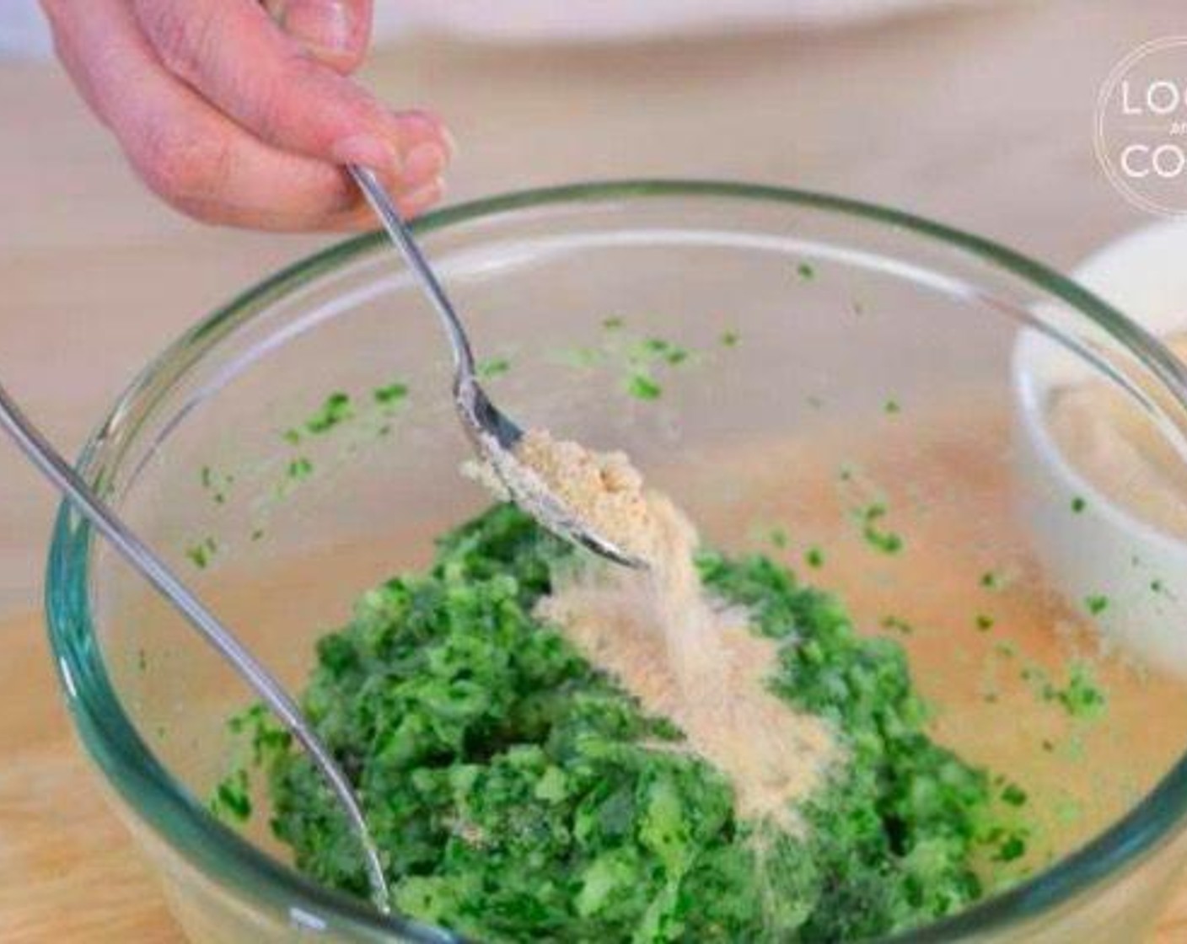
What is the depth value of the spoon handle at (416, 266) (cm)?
68.1 centimetres
